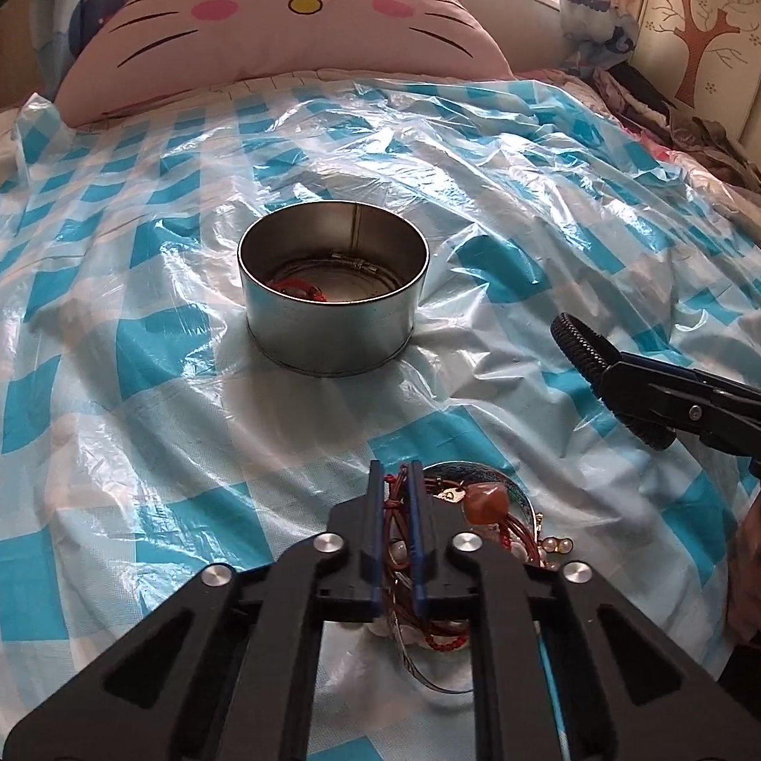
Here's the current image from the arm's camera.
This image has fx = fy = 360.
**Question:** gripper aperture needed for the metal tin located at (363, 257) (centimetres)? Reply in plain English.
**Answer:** 8.2cm, roughly.

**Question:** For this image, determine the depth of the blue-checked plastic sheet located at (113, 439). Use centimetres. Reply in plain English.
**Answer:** Maybe 13.3cm.

